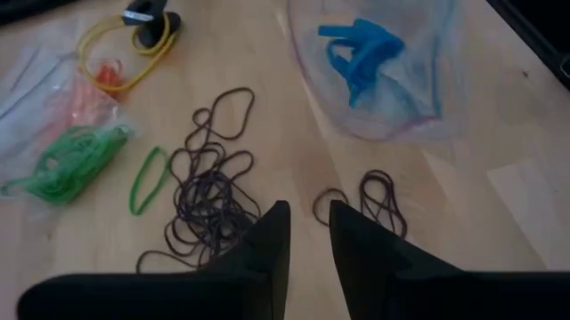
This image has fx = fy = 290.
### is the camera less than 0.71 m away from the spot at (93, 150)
Yes.

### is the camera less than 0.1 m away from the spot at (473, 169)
No.

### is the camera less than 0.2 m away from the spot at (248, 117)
No.

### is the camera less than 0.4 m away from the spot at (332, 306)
Yes.

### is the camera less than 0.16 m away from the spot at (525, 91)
No.

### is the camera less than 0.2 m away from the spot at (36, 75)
No.

